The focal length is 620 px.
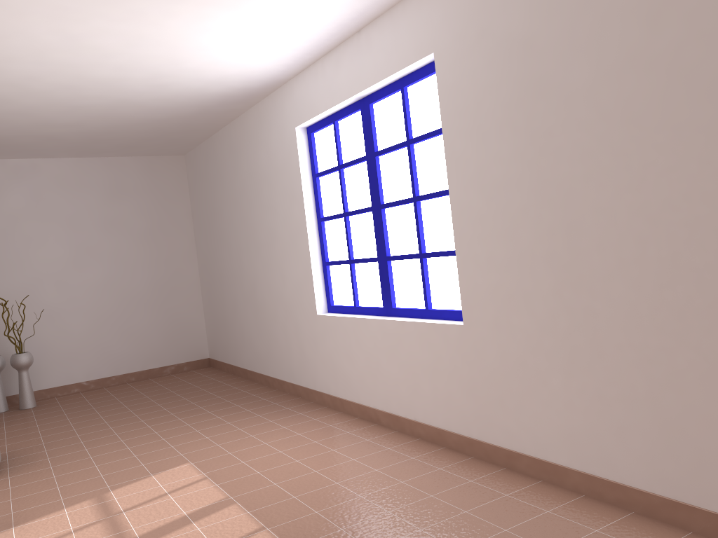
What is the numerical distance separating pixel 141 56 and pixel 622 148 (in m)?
2.88

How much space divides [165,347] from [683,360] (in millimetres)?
5945

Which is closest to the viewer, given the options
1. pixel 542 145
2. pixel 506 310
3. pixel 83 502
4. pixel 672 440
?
pixel 672 440

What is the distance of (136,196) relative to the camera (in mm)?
6990

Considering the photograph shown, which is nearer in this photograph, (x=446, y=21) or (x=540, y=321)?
(x=540, y=321)

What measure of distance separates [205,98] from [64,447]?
282 cm

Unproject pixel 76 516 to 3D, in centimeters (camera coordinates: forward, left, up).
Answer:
(311, 141, -124)

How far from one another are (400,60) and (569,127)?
4.16 ft

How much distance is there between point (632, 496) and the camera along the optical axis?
2480 millimetres

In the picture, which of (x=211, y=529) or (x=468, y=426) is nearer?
(x=211, y=529)

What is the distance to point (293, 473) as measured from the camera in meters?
3.38

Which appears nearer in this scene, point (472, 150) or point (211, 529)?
point (211, 529)

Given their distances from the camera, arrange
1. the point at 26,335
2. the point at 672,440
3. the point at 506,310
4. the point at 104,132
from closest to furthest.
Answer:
1. the point at 672,440
2. the point at 506,310
3. the point at 104,132
4. the point at 26,335

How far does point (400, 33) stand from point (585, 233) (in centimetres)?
163

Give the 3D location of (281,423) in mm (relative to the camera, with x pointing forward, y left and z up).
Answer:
(4426, 551, -1101)

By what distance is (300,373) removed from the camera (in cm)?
514

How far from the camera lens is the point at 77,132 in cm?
555

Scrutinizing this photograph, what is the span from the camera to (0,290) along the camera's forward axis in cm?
629

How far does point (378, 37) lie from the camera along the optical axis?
3.64m

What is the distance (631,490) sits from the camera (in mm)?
2481

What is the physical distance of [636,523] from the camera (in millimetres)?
2385

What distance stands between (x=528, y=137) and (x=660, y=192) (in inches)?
26.8

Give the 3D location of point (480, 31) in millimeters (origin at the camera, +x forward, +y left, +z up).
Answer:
(2923, -572, 1119)
